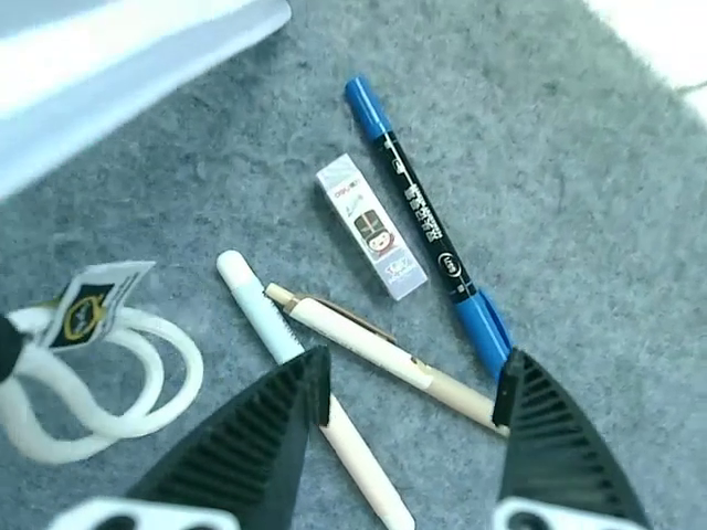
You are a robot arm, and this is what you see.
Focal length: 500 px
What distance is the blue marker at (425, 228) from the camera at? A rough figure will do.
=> 21 cm.
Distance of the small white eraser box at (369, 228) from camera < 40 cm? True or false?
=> True.
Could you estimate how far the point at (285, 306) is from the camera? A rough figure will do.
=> 20 cm.
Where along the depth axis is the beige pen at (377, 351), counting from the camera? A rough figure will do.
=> 21 cm.
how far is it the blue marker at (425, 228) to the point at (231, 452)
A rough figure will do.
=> 13 cm.
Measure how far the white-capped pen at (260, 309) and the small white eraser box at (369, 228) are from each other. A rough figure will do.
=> 6 cm.
